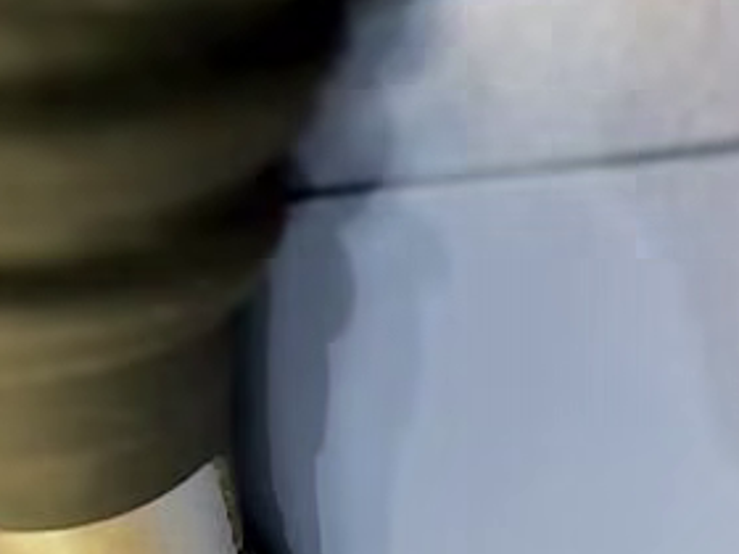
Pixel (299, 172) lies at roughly 3 in from the camera.
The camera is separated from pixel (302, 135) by 3 in.
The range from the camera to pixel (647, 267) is 3 in.
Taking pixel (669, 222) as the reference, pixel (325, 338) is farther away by 1 in.
